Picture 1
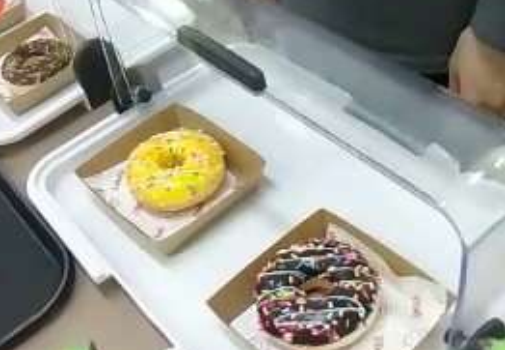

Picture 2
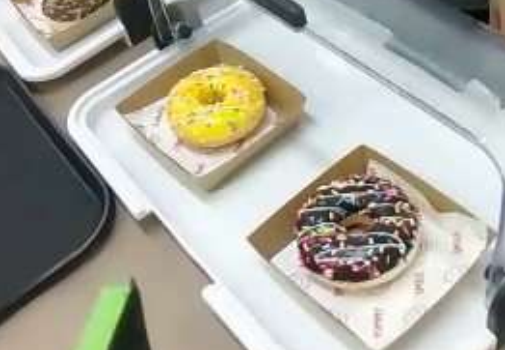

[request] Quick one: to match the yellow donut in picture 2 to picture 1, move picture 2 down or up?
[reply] down
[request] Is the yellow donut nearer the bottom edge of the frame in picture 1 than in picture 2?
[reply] yes
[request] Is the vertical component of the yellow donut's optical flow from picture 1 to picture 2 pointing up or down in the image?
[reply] up
